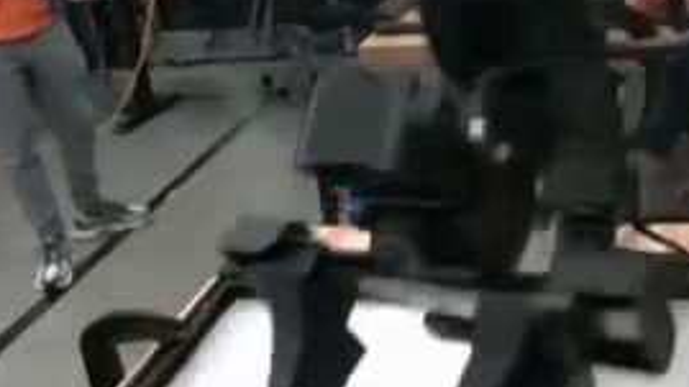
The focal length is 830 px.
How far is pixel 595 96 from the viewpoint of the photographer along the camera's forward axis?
32.4 cm

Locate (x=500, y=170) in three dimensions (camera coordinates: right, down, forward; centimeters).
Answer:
(5.6, -0.8, 29.6)

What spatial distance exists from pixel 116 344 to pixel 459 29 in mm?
610

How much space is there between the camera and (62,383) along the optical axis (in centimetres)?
239.2

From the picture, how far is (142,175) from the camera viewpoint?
4045 millimetres

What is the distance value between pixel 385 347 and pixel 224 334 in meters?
0.161

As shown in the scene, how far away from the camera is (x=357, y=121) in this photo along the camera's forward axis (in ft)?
0.937

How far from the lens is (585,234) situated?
1.052 feet

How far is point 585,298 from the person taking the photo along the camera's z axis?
26.2 centimetres

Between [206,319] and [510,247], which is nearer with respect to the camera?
[510,247]

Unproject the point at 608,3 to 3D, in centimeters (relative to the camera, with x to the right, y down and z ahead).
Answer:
(10.2, -7.3, 31.9)

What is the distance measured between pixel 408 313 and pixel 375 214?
1.629 ft

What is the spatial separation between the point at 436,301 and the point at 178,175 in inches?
148.34

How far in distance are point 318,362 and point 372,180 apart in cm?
7.4

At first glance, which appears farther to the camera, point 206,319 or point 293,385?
point 206,319

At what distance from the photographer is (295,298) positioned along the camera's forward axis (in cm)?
31.2

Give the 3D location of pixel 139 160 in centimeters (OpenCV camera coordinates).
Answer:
(-98.6, -14.9, 426.3)

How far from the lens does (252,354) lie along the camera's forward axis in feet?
2.498

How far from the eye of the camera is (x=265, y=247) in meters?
0.332

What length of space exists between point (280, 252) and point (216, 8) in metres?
4.544
